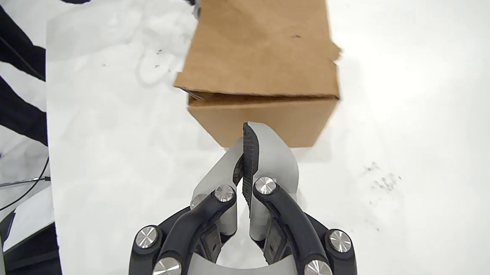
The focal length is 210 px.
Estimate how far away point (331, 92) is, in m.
0.099
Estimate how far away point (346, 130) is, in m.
0.171
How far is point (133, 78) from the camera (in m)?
0.235
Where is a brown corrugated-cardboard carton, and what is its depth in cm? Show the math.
Position in the image: (262, 55)
Edges: (184, 65), (336, 66)
Size in the image = √((336 - 184)² + (66 - 65)²) = 152 px
Physical size ≈ 8.6 cm
Depth = focal length × physical size / size in the image = 210 × 8.6 / 152 = 11.9 cm
